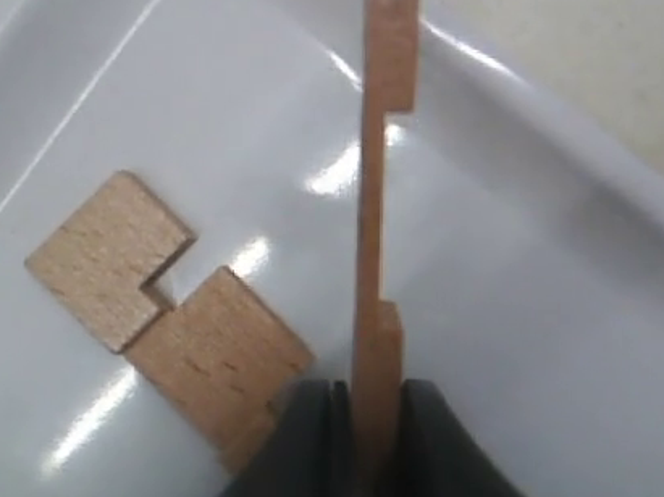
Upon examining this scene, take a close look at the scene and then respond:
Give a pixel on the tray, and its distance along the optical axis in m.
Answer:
[638,400], 0.149 m

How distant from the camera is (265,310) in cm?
15.2

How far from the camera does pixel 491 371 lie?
0.493 feet

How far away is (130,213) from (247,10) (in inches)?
1.75

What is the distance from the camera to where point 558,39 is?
14.9 centimetres

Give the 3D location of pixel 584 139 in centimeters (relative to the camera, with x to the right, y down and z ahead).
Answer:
(4.7, -2.0, 14.7)

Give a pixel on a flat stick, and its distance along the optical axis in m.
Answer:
[172,320], 0.153 m

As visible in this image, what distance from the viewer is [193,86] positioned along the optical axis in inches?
6.06

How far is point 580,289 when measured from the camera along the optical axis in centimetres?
14.9

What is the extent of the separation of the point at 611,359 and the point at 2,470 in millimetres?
119

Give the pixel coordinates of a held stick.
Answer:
(372, 181)

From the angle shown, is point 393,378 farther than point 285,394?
No

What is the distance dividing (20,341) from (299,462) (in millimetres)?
89

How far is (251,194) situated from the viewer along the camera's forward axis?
0.503 feet

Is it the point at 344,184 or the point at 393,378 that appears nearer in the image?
the point at 393,378

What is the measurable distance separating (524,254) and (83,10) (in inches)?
3.72

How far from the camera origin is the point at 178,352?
153 mm

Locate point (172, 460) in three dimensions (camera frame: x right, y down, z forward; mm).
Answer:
(-31, 41, 155)

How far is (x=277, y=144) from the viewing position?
15.3 cm
